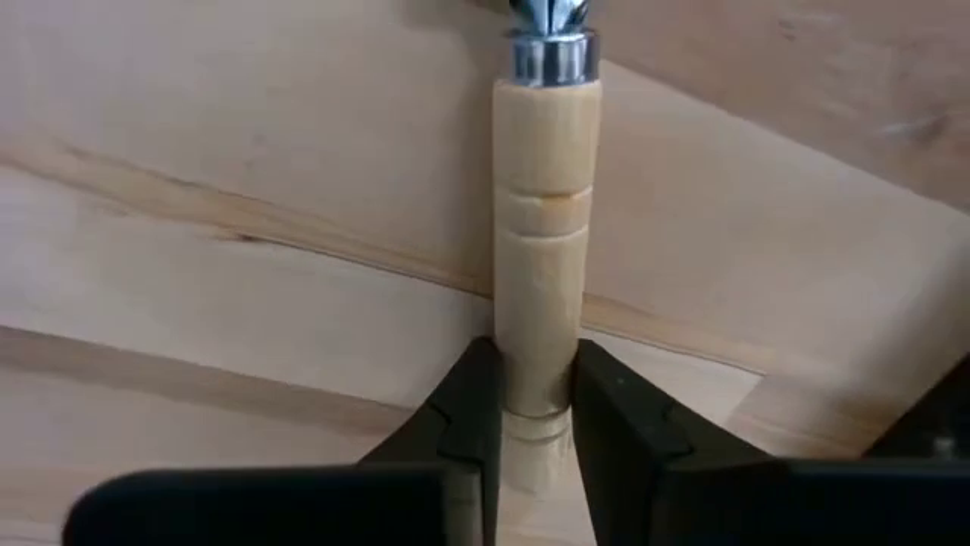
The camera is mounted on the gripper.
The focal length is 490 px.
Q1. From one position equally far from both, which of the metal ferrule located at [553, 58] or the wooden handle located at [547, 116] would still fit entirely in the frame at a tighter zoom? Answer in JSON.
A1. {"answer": "the metal ferrule"}

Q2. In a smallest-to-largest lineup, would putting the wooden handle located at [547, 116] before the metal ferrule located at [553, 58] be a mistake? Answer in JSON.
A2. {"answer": "yes"}

